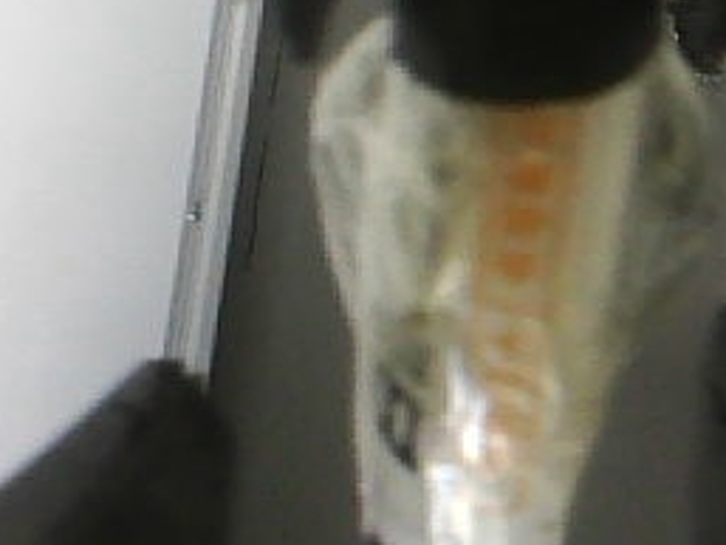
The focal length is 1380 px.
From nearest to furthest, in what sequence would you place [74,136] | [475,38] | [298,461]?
[475,38], [74,136], [298,461]

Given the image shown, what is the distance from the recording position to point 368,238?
85 mm

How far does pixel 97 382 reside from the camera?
15.72 inches

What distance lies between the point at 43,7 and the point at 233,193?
0.282ft

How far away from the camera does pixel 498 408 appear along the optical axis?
0.085m

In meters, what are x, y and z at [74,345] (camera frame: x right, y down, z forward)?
(-0.079, 0.020, 0.392)

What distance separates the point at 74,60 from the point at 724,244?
76.0cm

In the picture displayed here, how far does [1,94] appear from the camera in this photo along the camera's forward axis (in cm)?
36.4

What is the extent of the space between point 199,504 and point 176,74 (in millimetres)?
303

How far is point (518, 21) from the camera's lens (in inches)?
2.76

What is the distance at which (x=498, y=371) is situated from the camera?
0.084 meters

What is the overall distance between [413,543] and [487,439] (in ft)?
0.036

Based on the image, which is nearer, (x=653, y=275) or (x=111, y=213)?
(x=653, y=275)

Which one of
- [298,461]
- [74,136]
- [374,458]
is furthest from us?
[298,461]

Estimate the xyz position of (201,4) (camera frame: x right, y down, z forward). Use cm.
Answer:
(-4.8, -8.0, 41.2)

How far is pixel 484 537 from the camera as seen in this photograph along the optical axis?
9.1 centimetres

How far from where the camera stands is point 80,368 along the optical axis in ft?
1.294

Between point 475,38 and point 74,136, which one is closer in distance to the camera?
point 475,38

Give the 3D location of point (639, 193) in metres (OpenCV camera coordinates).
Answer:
(0.017, -0.005, 0.083)

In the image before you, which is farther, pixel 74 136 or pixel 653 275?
pixel 74 136

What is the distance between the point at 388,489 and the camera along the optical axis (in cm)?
9.3

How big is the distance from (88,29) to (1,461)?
117 millimetres

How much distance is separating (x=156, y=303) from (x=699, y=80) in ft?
2.412
